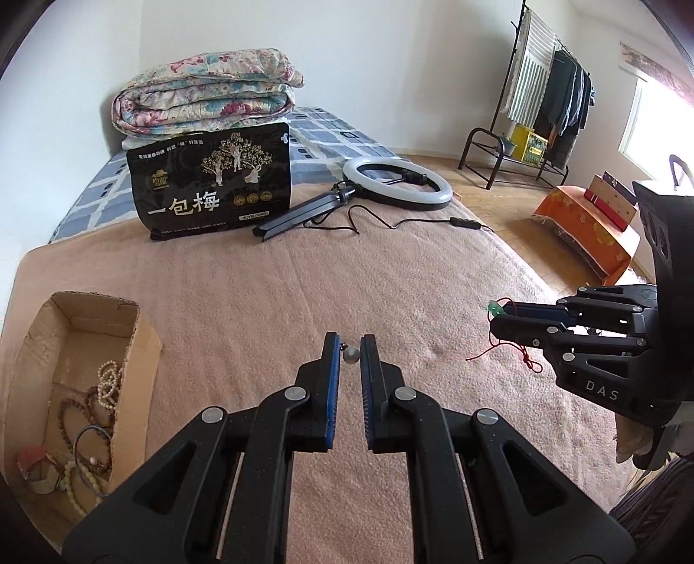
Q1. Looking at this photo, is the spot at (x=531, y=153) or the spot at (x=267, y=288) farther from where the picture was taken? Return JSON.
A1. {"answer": "spot at (x=531, y=153)"}

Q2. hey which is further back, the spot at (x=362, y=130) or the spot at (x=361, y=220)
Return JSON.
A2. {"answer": "spot at (x=362, y=130)"}

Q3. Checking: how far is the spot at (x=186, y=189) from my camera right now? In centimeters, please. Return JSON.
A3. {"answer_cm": 30.8}

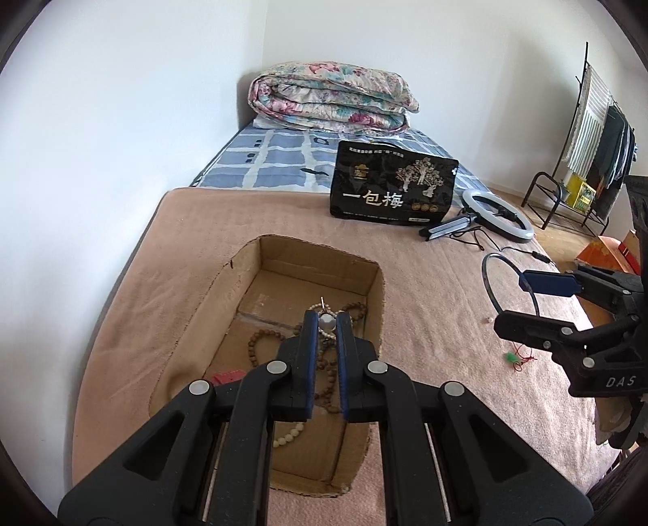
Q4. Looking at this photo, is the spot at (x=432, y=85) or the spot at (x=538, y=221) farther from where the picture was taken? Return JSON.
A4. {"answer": "spot at (x=538, y=221)"}

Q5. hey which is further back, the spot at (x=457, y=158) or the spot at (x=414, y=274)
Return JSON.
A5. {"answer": "spot at (x=457, y=158)"}

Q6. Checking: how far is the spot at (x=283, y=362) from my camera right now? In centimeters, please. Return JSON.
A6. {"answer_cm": 8.0}

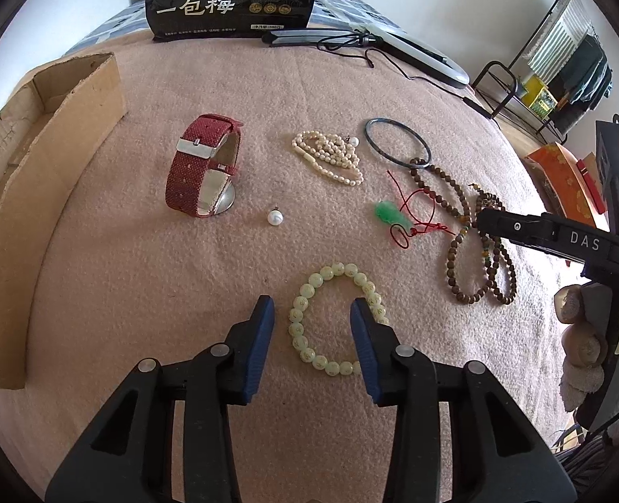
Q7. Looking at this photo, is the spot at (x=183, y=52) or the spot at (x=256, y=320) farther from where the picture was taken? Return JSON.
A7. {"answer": "spot at (x=183, y=52)"}

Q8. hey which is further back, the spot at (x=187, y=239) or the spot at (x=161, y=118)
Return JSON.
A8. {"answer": "spot at (x=161, y=118)"}

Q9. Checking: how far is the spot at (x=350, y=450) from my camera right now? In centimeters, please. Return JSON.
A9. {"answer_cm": 10.5}

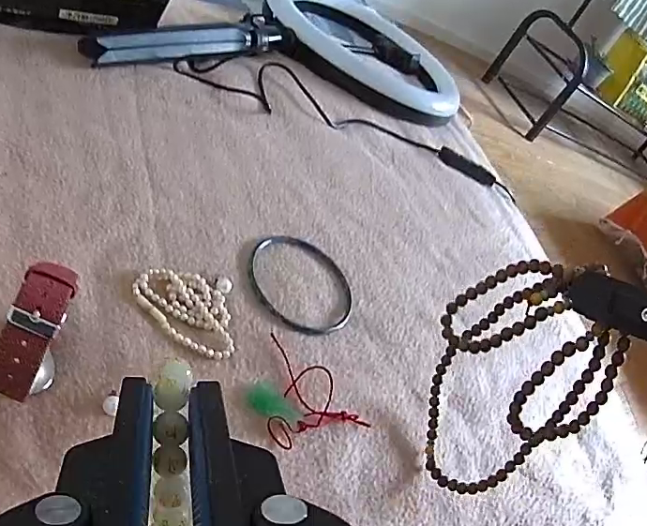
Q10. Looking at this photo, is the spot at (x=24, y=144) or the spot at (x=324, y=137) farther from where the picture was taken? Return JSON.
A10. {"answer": "spot at (x=324, y=137)"}

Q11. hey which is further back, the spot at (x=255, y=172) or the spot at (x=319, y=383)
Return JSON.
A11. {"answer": "spot at (x=255, y=172)"}

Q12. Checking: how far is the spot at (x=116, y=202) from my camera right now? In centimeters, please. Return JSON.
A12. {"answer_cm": 31.2}

